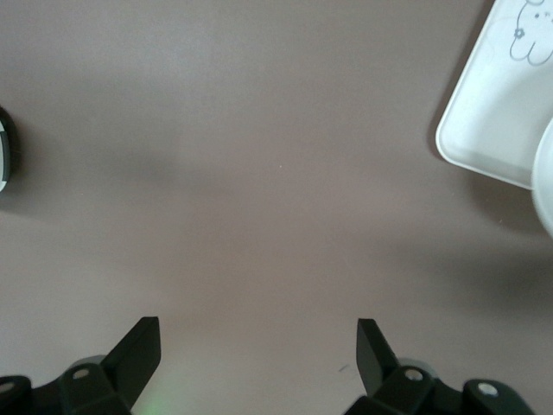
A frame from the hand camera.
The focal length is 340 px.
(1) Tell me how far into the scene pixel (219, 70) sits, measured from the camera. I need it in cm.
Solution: Its depth is about 39.4 centimeters.
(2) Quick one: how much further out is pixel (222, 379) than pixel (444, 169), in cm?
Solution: Something like 13.6 centimeters.
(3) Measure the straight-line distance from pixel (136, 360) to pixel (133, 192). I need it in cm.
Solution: That's roughly 36.7 centimeters.
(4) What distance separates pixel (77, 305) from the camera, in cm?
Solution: Its depth is about 52.5 centimeters.
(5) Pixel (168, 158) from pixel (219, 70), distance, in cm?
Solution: It's about 12.9 centimeters.
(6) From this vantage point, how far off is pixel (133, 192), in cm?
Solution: It's roughly 45.5 centimeters from the lens.
